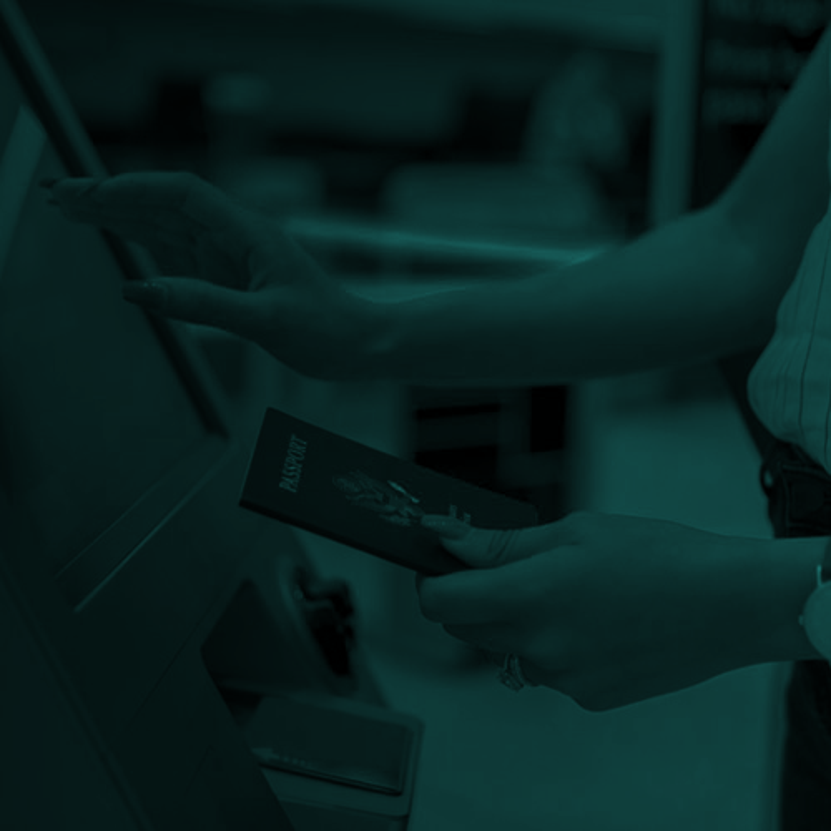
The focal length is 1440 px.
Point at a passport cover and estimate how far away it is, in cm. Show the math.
Position in the image: (366, 494)
Opposite edges: (250, 464), (535, 524)
Span in pixels = √((535 - 250)² + (524 - 464)²) = 291 px
Physical span ≈ 11.5 cm
Depth = focal length · physical span / span in pixels = 1440 · 11.5 / 291 = 56.9 cm
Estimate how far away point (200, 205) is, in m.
0.65
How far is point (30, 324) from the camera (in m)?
0.59
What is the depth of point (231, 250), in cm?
67.0
